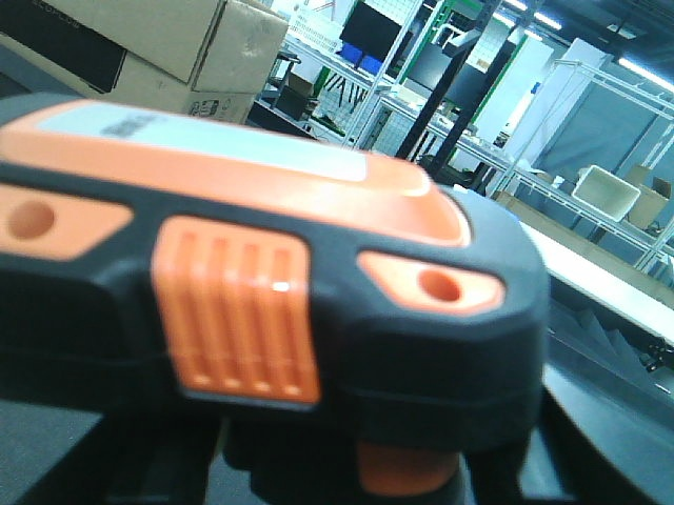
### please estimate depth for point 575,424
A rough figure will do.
3 inches

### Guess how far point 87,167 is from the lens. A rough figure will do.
3 inches

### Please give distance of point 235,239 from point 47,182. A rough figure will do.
1 inch

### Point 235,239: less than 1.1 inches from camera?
no

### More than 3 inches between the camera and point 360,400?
no

